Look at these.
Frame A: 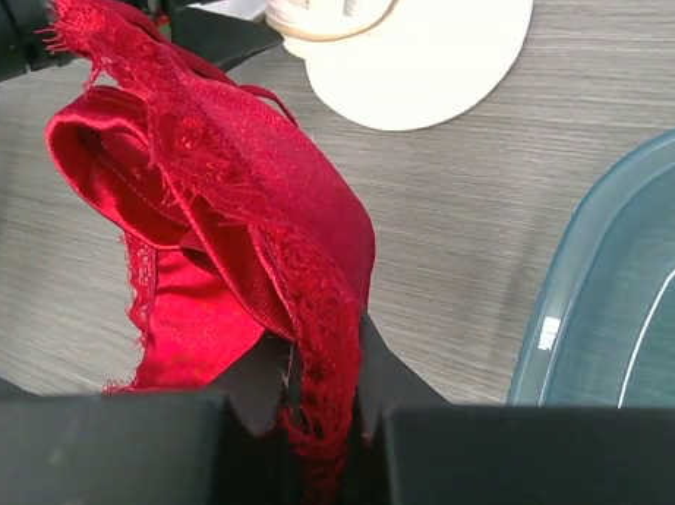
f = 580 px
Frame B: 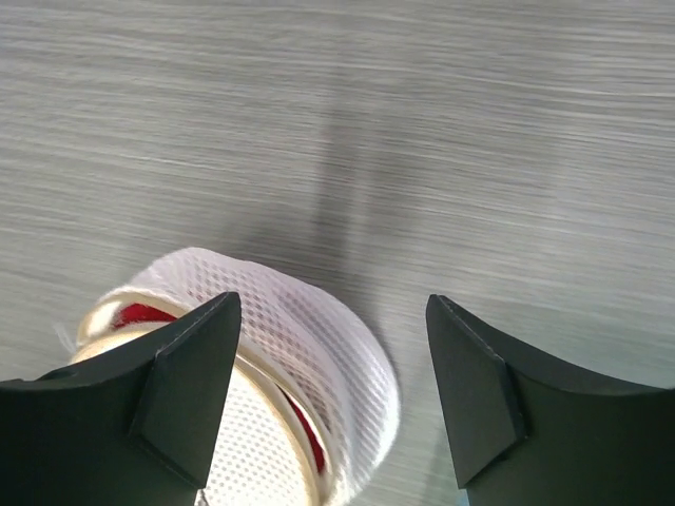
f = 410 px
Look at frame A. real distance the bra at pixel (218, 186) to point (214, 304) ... 0.07 m.
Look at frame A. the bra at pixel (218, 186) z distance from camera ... 0.10 m.
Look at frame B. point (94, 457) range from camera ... 0.06 m.
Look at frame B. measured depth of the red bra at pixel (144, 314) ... 0.20 m.
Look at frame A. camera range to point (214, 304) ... 0.16 m.
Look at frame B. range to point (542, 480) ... 0.07 m.
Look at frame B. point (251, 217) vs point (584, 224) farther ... Point (251, 217).
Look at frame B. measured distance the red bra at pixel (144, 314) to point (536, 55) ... 0.23 m.
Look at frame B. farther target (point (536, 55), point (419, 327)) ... Point (419, 327).
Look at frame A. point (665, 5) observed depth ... 0.32 m.
